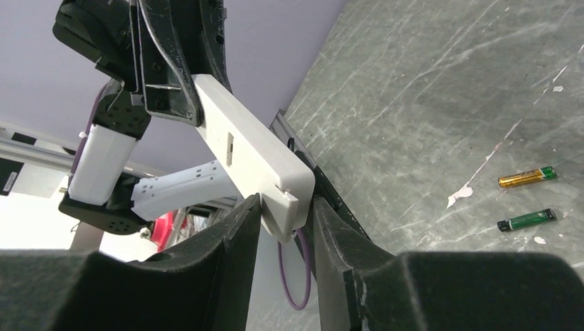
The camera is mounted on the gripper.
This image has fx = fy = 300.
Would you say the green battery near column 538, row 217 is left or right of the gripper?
right
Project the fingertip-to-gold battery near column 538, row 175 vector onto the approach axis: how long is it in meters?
0.080
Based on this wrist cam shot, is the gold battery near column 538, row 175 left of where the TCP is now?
no
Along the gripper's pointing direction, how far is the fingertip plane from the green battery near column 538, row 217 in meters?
0.047
